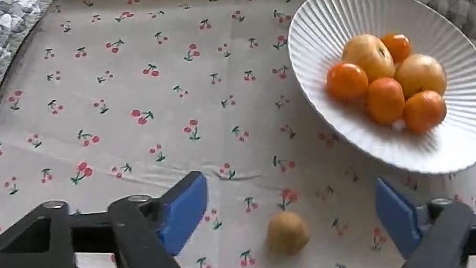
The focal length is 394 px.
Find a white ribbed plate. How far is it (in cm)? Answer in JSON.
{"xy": [462, 153], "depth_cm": 30.5}
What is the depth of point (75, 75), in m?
0.296
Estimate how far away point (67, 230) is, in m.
0.078
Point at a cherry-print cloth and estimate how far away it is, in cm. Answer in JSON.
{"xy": [135, 89], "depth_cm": 30.6}
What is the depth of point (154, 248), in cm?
7.5
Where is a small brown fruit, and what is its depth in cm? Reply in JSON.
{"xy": [287, 233], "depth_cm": 24.8}
